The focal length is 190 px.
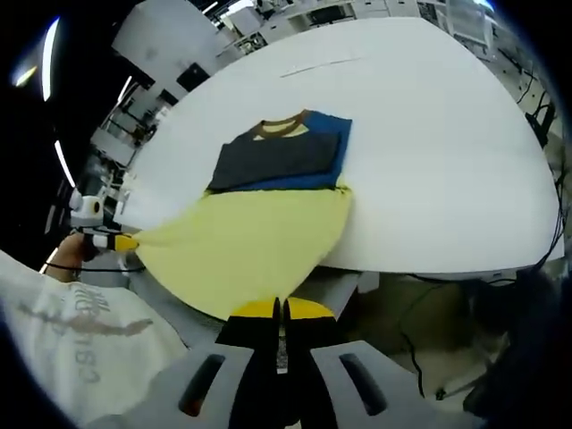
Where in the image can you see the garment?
(259, 241)

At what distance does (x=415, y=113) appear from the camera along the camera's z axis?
0.25m

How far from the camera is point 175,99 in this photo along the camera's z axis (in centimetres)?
264.0

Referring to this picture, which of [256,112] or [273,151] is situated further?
[256,112]

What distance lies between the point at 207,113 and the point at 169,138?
14.85 inches

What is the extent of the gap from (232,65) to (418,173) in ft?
4.13

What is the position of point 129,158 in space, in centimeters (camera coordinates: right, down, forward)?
(-644.2, -237.2, 580.1)

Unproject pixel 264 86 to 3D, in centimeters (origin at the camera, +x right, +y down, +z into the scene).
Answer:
(-6.2, -44.9, 55.0)

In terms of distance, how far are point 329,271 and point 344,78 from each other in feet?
1.50

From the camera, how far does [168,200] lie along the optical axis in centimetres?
57.4

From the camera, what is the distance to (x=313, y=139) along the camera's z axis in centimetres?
33.5

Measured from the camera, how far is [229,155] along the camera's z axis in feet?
1.48

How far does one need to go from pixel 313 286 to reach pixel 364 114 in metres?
0.32

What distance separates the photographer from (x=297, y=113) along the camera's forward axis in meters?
0.40

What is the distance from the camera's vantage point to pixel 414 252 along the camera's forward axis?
195 mm

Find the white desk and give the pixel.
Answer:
(446, 171)

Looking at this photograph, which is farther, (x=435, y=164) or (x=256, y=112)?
(x=256, y=112)

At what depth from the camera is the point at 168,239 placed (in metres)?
0.28

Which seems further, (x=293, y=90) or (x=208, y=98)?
(x=208, y=98)
